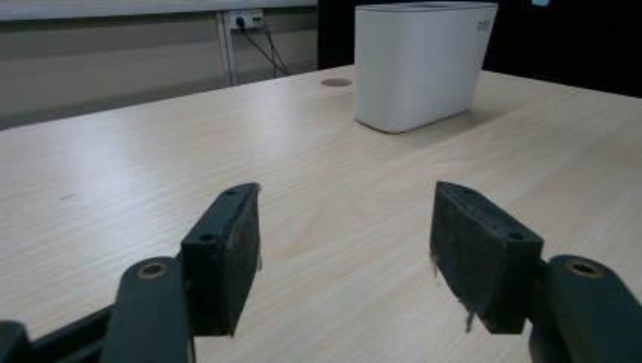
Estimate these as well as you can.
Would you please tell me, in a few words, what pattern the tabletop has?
Light wood grain
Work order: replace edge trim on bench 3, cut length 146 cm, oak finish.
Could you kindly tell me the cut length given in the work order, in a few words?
146 cm
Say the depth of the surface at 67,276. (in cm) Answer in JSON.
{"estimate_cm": 17}
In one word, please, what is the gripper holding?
Nothing
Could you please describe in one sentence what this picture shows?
A white container with rounded corners stands on a table, with two dark gripper jaws in the foreground and a wall outlet with cables behind.
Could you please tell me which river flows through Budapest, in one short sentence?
The Danube flows through Budapest.
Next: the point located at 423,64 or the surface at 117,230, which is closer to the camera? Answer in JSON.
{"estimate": "surface at 117,230"}
